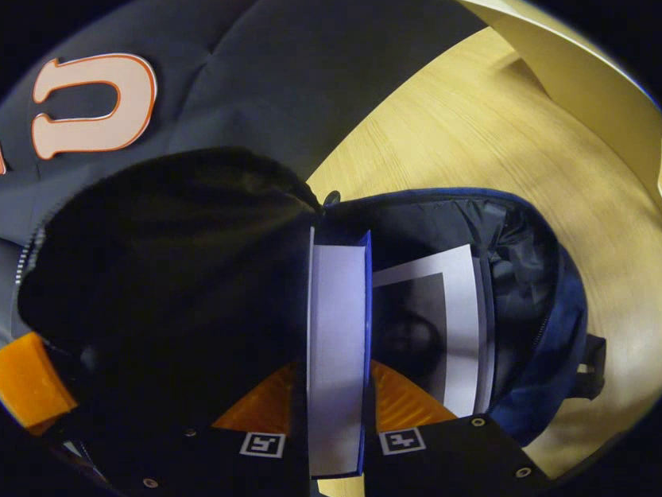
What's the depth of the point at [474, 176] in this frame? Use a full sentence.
The picture puts the point at [474, 176] at a depth of 20 centimeters.
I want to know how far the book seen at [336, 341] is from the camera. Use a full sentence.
In this image, the depth of the book seen at [336, 341] is roughly 12 centimeters.
